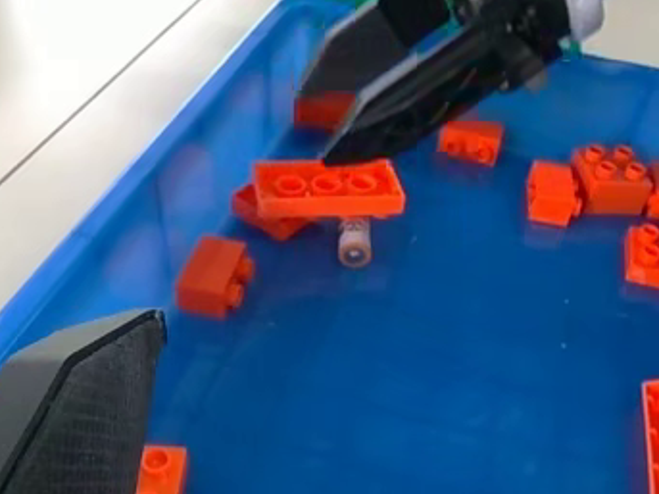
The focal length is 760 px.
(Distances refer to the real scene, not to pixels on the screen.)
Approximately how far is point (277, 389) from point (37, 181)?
0.536 feet

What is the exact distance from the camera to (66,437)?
0.235 ft

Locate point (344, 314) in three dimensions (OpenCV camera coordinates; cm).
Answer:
(0.6, 2.6, 28.5)

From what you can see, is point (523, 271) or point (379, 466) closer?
point (379, 466)

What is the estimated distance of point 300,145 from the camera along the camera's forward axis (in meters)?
0.372

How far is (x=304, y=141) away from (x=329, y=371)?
0.148m

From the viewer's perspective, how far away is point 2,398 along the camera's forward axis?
7.2 cm

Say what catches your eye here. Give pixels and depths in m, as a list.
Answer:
- blue bin [375, 393]: 0.258 m

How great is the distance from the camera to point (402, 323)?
0.932 ft

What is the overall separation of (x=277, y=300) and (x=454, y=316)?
68 millimetres

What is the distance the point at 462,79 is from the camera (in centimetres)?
26.4

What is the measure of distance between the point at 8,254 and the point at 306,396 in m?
0.139

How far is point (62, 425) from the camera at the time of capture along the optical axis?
2.80 inches

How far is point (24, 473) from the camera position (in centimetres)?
6.4

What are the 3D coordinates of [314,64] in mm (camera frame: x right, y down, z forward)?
(-6, -80, 336)

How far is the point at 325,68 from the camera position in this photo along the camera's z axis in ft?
1.094

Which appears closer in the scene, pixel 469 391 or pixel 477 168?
pixel 469 391

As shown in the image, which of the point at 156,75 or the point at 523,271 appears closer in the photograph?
the point at 523,271
